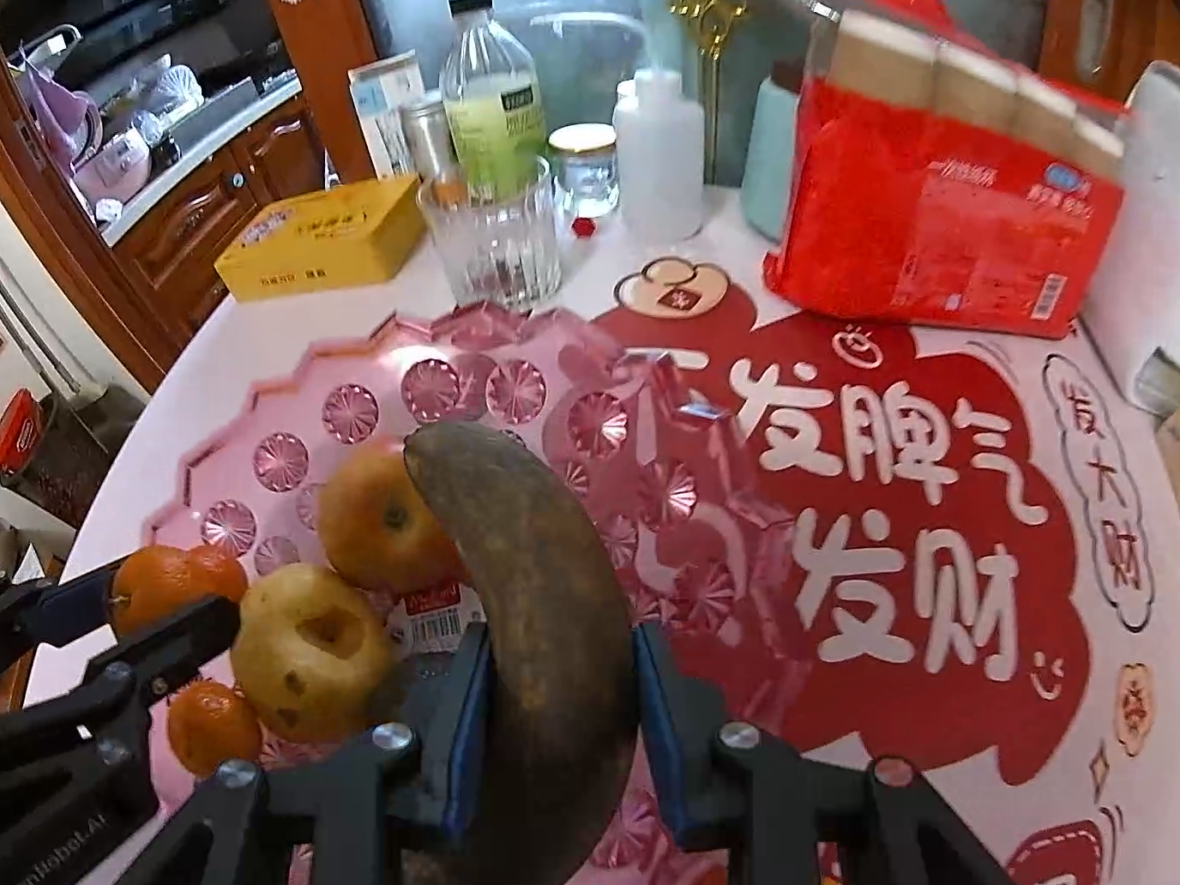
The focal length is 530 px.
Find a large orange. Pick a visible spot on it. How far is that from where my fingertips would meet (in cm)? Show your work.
Where the fingertips would meet: at (567, 644), depth ≈ 12.9 cm
Large orange: at (382, 538), depth ≈ 19.2 cm
Forward = object depth - fingertip depth = 19.2 - 12.9 = 6.3 cm
Right of the fingertips ≈ -7.0 cm
Down from the fingertips ≈ -2.2 cm
Distance = √(forward² + right² + down²) = √(6.3² + (-7.0)² + (-2.2)²) = 9.7 cm
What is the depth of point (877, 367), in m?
0.27
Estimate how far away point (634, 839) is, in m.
0.13
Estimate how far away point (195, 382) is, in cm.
34.8
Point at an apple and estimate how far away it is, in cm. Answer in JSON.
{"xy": [310, 650], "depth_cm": 16.6}
